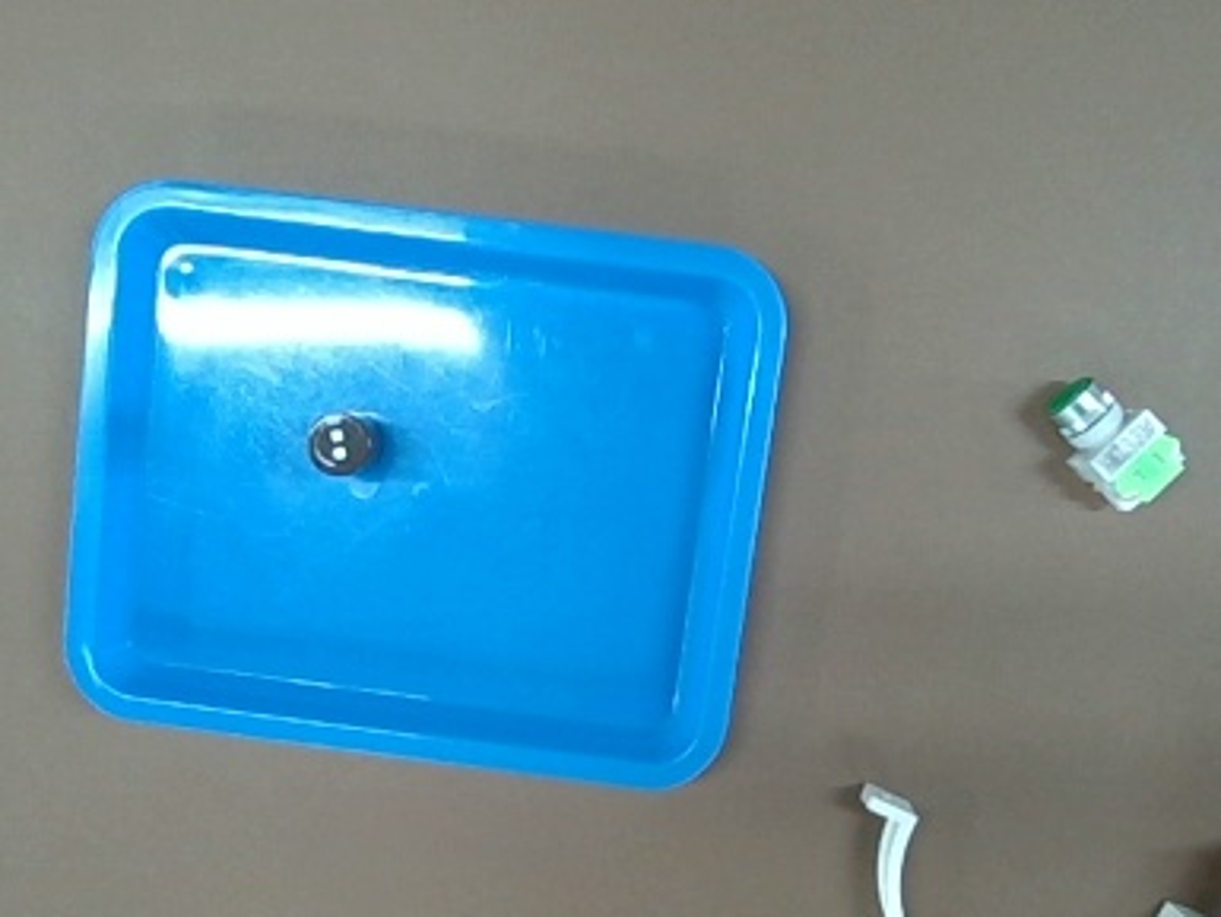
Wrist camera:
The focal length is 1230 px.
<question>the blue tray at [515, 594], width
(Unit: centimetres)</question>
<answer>33.0cm</answer>
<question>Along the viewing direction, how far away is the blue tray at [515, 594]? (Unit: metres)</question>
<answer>0.625m</answer>
